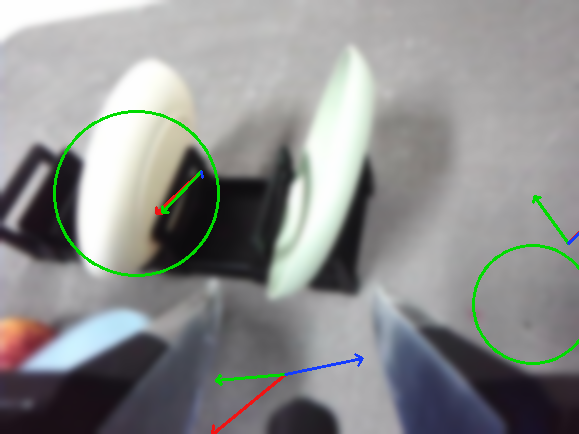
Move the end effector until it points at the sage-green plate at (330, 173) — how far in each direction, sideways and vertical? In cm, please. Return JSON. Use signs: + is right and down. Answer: {"right_cm": 1.9, "down_cm": -1.3}
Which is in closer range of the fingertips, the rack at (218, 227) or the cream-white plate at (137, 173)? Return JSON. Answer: {"result": "cream-white plate"}
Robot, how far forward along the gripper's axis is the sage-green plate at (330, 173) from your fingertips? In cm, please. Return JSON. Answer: {"result_cm": 10.4}
